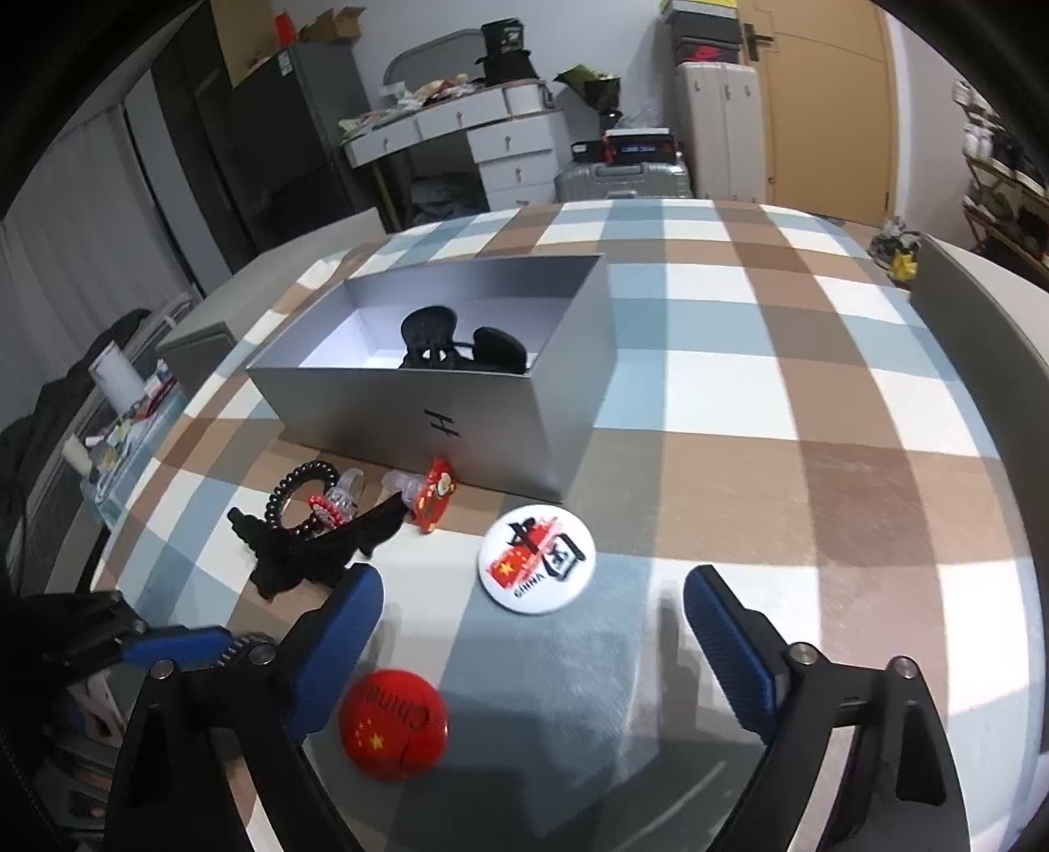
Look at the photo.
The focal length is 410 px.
From the image, the width of the white badge seen at x=536, y=558 is estimated at 0.04 meters.
From the lens, the white badge seen at x=536, y=558 is about 0.14 meters away.
The red China badge seen at x=393, y=725 lies at roughly 0.11 meters from the camera.
Depth comparison of the grey open box seen at x=458, y=419 and the checked tablecloth seen at x=753, y=392: the farther is the checked tablecloth.
The actual distance between the red China badge seen at x=393, y=725 and the checked tablecloth seen at x=753, y=392 is close to 0.21 meters.
